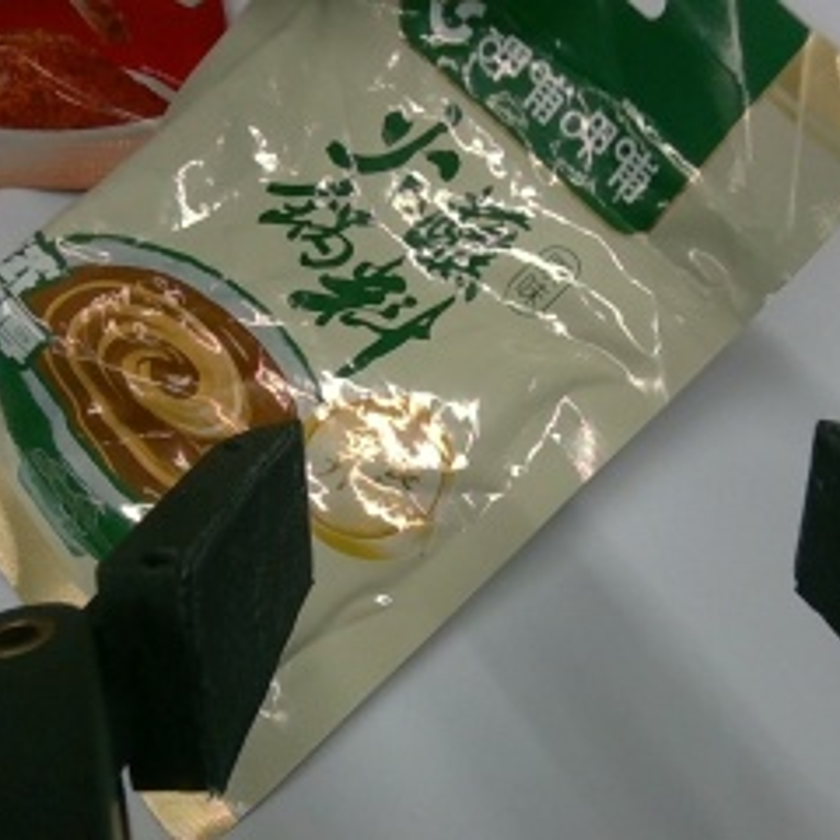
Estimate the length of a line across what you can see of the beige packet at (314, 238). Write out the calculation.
Real size ≈ 12.0 cm
Edge pixels: (180, 100), (565, 496)
Size in pixels = √((565 − 180)² + (496 − 100)²) = 552 px
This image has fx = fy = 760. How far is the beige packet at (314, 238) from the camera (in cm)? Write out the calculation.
Distance = focal length × real size / size in pixels = 760 × 12.0 / 552 = 16.5 cm
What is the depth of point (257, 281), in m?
0.150
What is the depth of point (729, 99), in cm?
15.3
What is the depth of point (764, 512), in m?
0.153
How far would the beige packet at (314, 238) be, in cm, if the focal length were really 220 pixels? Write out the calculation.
Distance = focal length × real size / size in pixels = 220 × 12.0 / 552 = 4.8 cm
